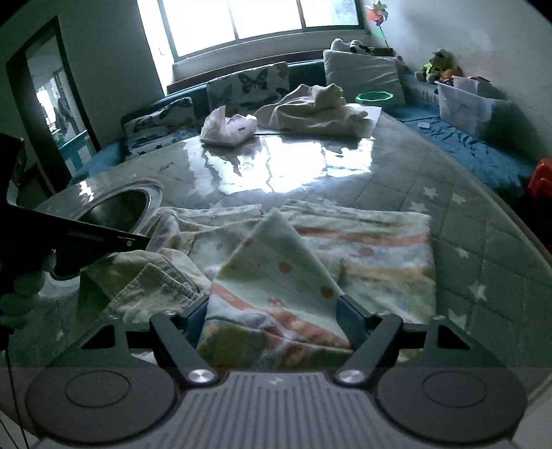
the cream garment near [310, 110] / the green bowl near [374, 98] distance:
1.36 m
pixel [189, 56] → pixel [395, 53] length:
2.03 m
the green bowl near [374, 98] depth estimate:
1.48 m
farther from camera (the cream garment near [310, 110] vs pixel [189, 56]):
Pixel [189, 56]
